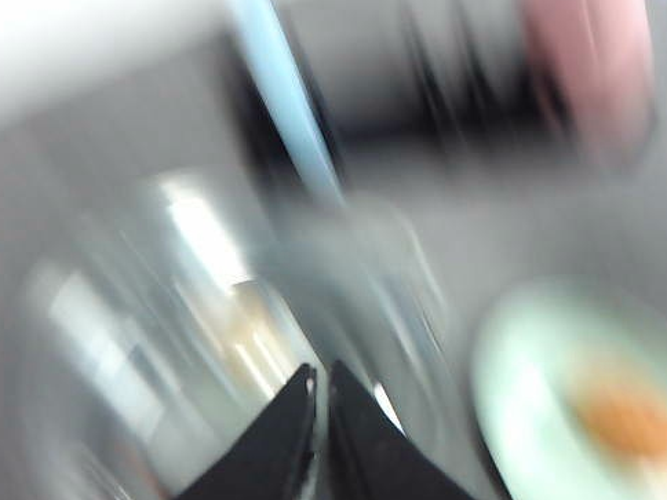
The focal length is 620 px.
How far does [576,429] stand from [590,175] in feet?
0.906

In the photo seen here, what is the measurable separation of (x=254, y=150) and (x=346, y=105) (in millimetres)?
124

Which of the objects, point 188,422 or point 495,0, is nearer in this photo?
point 188,422

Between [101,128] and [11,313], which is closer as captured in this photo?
[11,313]

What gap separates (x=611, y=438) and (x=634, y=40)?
329 millimetres

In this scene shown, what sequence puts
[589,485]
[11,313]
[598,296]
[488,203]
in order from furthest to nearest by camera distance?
[488,203]
[598,296]
[11,313]
[589,485]

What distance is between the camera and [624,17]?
1.687 feet

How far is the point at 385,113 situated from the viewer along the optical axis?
66.4 cm

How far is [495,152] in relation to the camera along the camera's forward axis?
0.662 m

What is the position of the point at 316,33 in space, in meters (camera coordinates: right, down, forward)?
(-0.020, -0.255, 0.731)

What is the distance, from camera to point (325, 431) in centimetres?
12.3

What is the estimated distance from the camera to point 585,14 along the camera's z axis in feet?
1.780

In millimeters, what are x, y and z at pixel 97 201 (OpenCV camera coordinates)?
(-222, -46, 588)

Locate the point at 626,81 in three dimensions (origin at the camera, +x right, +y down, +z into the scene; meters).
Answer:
(0.265, -0.153, 0.566)

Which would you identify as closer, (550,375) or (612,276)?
(550,375)

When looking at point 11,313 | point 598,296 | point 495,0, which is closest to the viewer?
point 11,313

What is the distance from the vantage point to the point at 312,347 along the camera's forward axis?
18.90 inches

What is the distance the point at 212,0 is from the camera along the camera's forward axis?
2.436ft

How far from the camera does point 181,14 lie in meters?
0.726

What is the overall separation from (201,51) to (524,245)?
0.412m

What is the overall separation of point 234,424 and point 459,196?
31.9 cm

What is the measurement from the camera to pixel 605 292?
1.914 ft

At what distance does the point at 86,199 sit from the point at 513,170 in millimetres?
426
